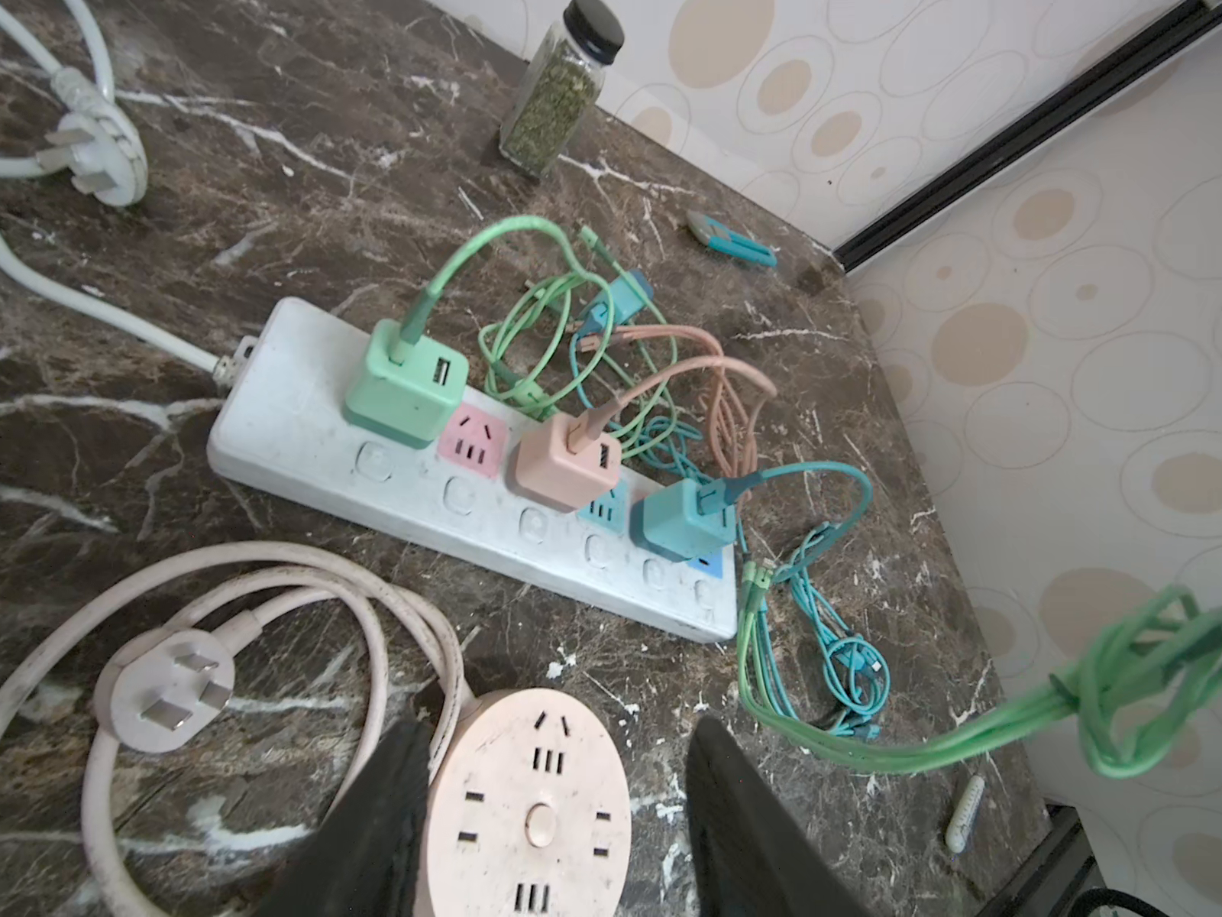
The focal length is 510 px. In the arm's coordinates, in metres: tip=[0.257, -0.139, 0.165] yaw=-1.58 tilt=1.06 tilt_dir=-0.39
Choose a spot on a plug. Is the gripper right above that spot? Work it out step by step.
Plug: at (401, 403)
Where the gripper would land: (338, 750)
Error right in the image ≈ -0.012 m, after correcting for the viewing angle (in raw pixels, the point is right of the landing spot)
Error up in the image ≈ 0.116 m
Image right, in the arm's axes = (cos(yaw), sin(yaw)) = (cos(-1.58), sin(-1.58)) = (-0.009, -1.000)
Image up, in the arm's axes = (-sin(yaw), cos(yaw)) = (1.000, -0.009)
Move = error right × image right + error up × image up = -0.012 × (-0.009, -1.000) + 0.116 × (1.000, -0.009) = (0.116, 0.011) m
New position = tip + move = (0.257, -0.139) + (0.116, 0.011) = (0.373, -0.128) m
Distance to move = √(0.116² + 0.011²) = 0.117 m
Lined up (within 0.02 m)? 0.117 ≥ 0.02, so no
